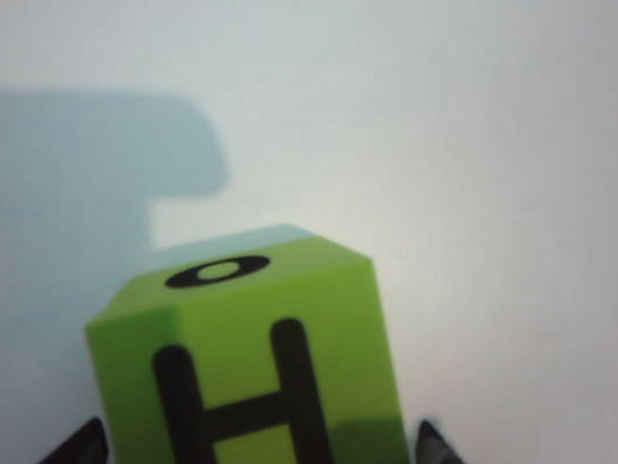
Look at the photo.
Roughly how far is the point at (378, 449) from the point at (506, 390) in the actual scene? 7.3cm
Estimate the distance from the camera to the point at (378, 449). 9.3cm
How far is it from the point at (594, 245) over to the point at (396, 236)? 5.9cm
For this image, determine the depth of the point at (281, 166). 14.4cm
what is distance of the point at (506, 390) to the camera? 15.0cm
